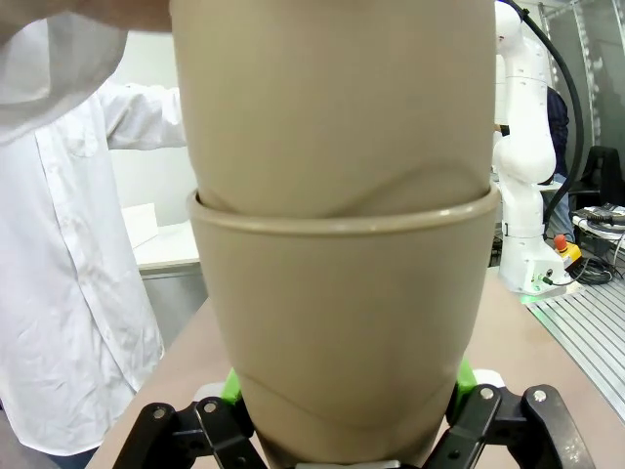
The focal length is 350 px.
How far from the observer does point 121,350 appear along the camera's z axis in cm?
58.6

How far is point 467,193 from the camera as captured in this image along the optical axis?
0.197 ft

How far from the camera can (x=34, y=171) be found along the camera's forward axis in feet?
1.417

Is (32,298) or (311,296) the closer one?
(311,296)

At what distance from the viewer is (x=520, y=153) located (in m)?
0.693

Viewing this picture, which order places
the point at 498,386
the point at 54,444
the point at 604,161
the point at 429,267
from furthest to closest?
1. the point at 604,161
2. the point at 54,444
3. the point at 498,386
4. the point at 429,267

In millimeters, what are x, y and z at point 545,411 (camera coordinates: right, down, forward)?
(62, 45, 72)

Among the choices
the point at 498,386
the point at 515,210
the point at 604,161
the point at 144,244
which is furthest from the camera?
the point at 604,161

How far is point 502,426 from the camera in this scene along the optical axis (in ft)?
0.260

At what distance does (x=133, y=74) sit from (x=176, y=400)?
229.7cm

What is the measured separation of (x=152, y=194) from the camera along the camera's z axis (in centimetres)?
218.6

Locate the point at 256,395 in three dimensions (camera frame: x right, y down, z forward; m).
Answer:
(-0.014, 0.038, 0.081)

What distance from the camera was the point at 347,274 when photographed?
0.058 meters

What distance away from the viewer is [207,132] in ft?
0.191

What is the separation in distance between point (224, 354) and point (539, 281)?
2.508ft

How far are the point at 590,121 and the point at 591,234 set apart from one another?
2.860 m

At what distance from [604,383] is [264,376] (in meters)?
0.676

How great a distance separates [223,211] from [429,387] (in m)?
0.061

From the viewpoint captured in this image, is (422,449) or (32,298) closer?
(422,449)

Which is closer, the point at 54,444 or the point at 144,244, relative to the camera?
the point at 54,444

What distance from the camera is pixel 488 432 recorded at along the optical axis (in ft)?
0.241

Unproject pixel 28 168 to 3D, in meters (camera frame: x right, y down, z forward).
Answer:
(-0.446, -0.113, 0.420)
